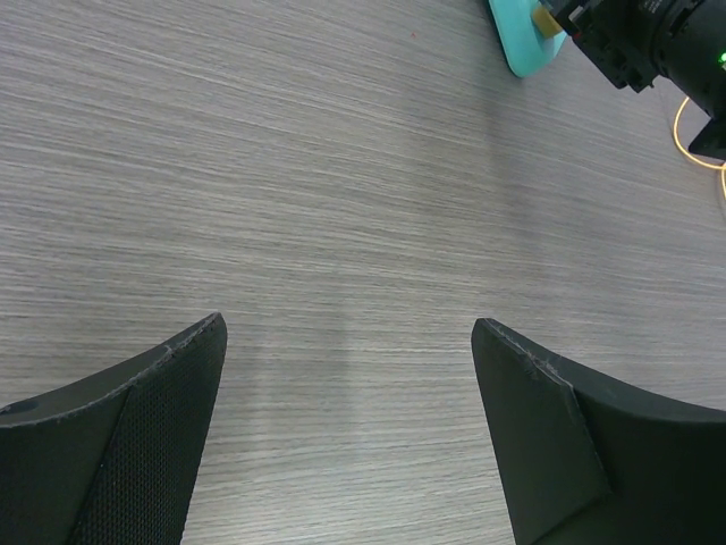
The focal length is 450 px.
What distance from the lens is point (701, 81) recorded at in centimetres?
21.3

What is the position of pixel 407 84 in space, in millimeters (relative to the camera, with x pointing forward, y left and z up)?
(335, -33, 143)

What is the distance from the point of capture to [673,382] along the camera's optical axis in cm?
36.0

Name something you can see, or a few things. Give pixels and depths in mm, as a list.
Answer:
- bare table (340, 170): 288 mm

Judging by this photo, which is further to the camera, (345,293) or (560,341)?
(560,341)

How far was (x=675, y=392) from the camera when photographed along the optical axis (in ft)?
1.17

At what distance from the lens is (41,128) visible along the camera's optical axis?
22.1 centimetres

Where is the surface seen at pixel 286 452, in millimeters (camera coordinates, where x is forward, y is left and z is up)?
(225, 39, -90)

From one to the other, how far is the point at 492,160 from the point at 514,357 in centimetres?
26.7

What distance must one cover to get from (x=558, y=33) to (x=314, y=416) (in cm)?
35.7

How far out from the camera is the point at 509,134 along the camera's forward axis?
0.37m

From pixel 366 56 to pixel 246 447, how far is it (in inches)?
10.84

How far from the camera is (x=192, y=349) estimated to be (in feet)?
0.39

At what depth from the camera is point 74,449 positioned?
69mm

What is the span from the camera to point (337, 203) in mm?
279

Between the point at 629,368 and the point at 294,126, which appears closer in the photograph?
the point at 294,126

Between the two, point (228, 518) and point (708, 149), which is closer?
point (228, 518)

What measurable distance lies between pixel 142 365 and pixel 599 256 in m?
0.36
